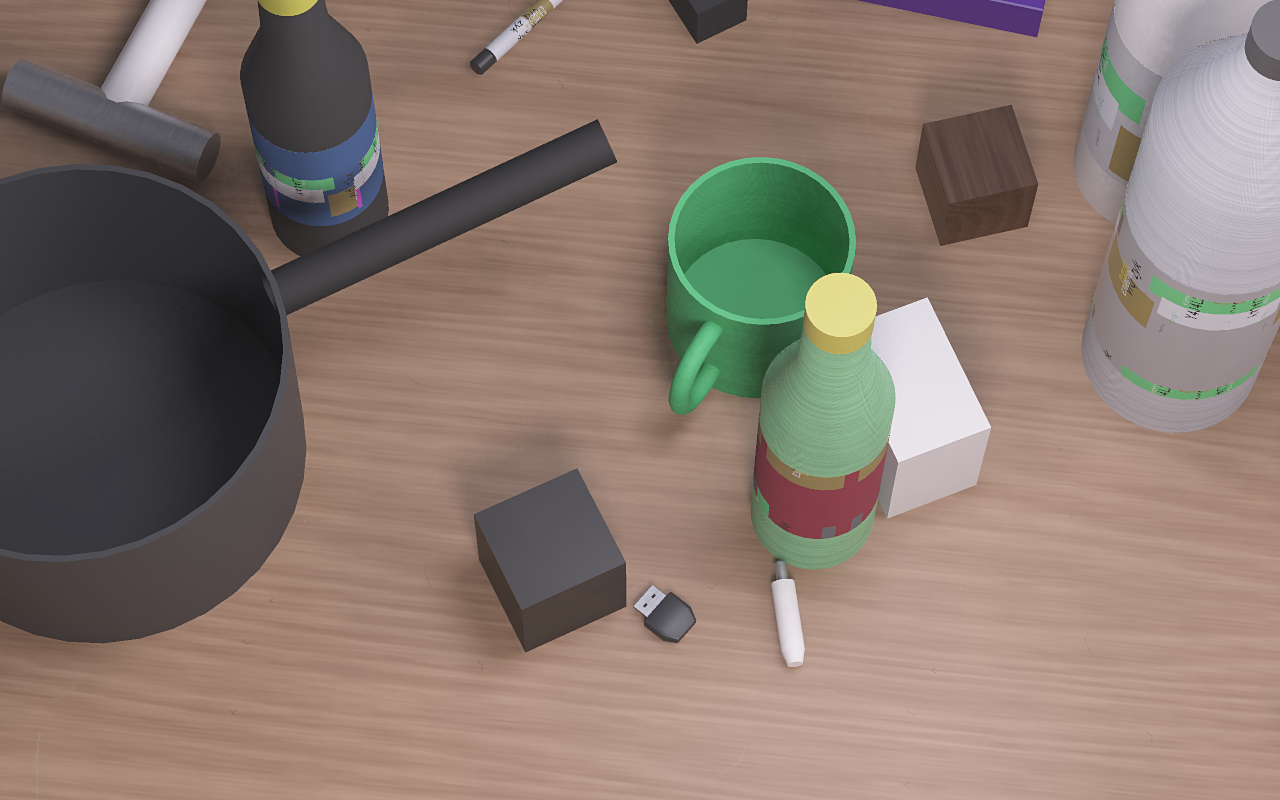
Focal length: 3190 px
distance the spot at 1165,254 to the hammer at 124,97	0.5 m
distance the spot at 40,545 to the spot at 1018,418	0.5 m
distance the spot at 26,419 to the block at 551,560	0.3 m
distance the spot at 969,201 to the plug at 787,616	0.2 m
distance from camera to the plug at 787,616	1.5 m
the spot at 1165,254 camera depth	1.4 m
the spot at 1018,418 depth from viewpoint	1.6 m
